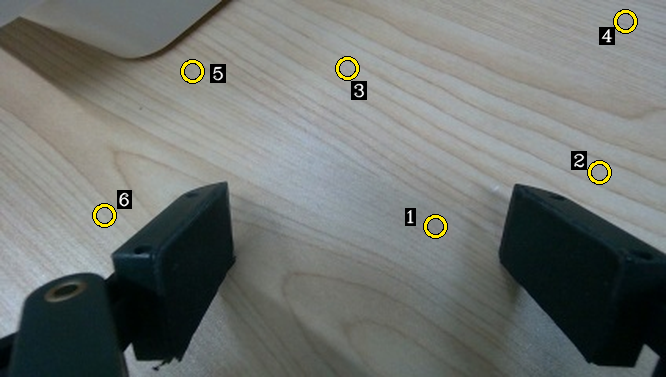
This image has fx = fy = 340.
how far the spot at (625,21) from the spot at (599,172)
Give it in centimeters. 8.5
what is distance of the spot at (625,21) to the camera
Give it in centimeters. 14.8
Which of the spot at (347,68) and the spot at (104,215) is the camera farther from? spot at (347,68)
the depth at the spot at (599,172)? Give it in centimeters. 11.3
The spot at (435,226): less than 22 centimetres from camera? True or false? True.
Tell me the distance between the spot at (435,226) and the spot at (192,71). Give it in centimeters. 11.0
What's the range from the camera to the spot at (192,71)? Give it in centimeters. 13.6
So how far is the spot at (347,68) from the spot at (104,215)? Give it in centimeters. 10.1
